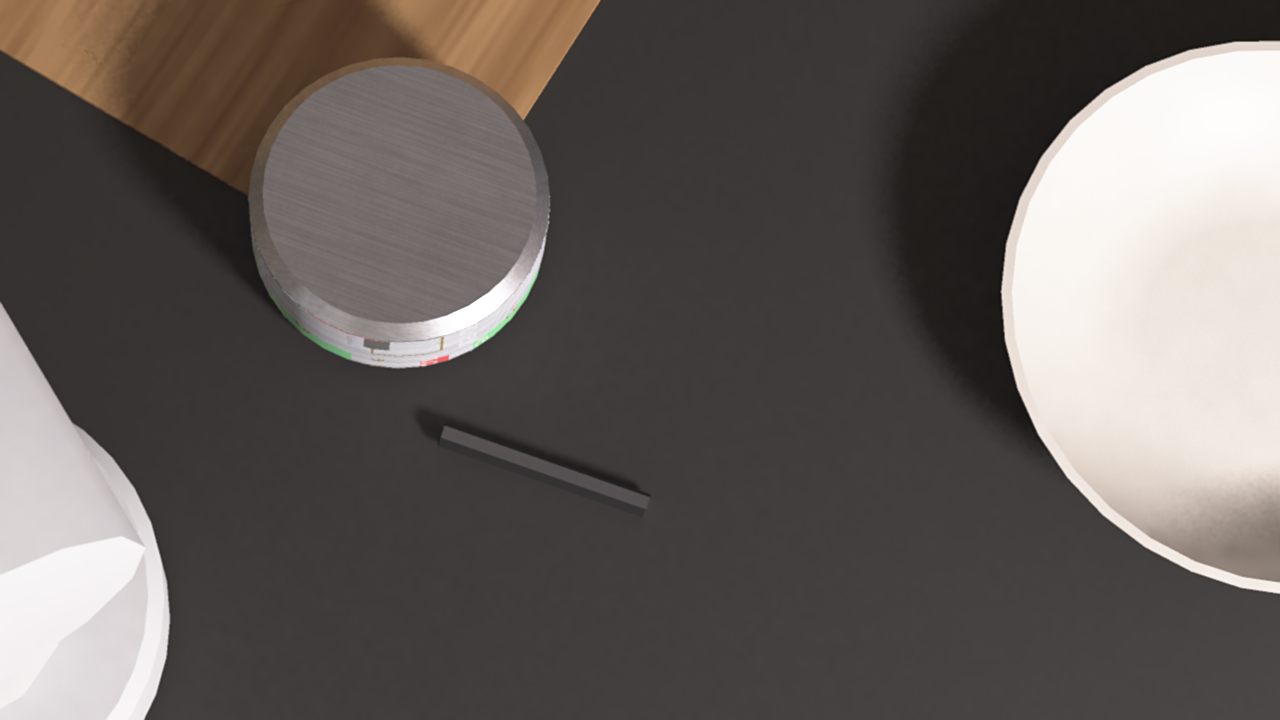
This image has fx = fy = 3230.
> distance from the point at column 1167, row 520 to the can at pixel column 398, row 212?
~236mm
> distance from the point at column 88, row 649 to the point at column 282, row 662?
~62mm
> distance from the point at column 467, row 218 to the point at column 1020, row 322?
~161mm
